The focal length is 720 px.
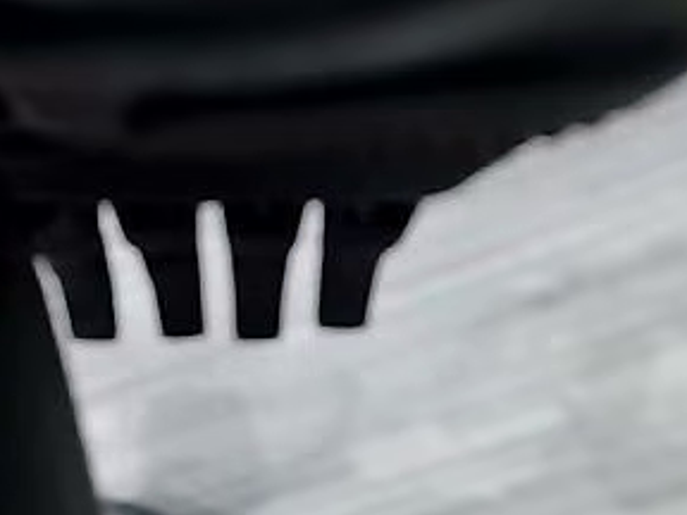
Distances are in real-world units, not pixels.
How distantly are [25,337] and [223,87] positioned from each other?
0.032 m

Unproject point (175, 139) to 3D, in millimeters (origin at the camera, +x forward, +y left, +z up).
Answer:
(65, 15, 10)

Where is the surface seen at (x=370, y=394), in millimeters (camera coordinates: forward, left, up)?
(628, -24, -120)

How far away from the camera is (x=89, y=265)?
4.84 inches

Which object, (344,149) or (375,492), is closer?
(344,149)

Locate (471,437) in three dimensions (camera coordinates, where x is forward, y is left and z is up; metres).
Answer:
(0.603, -0.106, -0.151)

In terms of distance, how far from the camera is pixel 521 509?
1.901 ft

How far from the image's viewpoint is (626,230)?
64.8 cm

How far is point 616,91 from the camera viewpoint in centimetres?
6.9

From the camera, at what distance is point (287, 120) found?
63 millimetres

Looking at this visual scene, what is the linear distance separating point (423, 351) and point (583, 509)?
0.579 ft

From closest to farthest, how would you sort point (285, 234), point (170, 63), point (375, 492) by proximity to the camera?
point (170, 63), point (285, 234), point (375, 492)

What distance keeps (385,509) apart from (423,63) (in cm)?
57.8

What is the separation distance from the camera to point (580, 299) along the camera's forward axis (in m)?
0.632

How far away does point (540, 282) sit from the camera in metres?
0.641

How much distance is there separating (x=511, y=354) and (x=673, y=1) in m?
0.581

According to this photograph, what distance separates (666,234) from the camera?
64.3 centimetres

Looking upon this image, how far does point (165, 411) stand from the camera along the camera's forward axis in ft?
2.154

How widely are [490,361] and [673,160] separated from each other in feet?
0.740

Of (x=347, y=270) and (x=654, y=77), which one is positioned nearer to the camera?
(x=654, y=77)

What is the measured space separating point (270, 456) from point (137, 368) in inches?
6.45

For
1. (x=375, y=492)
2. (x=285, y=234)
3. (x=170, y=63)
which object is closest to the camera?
(x=170, y=63)

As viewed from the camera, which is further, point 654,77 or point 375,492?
point 375,492
